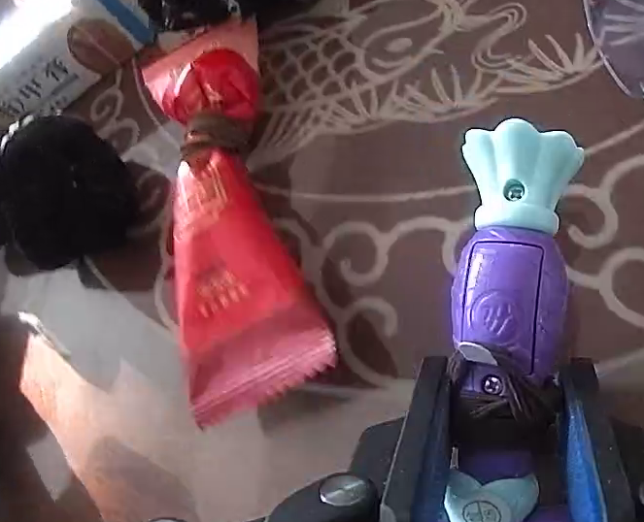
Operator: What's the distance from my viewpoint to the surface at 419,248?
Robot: 14.9 cm
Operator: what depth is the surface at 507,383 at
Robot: 10.1 cm
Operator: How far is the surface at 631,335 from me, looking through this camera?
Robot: 11.9 cm
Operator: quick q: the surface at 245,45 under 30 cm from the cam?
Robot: Yes
